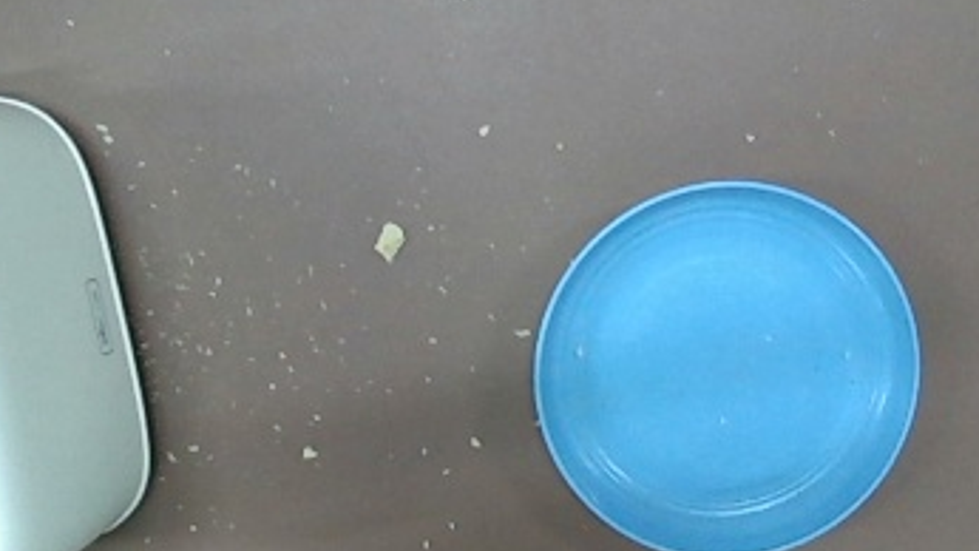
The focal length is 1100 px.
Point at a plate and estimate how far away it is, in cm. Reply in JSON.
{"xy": [727, 353], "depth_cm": 58.1}
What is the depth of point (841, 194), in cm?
57.6
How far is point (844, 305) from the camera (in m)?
0.576
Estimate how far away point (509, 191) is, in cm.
57.1
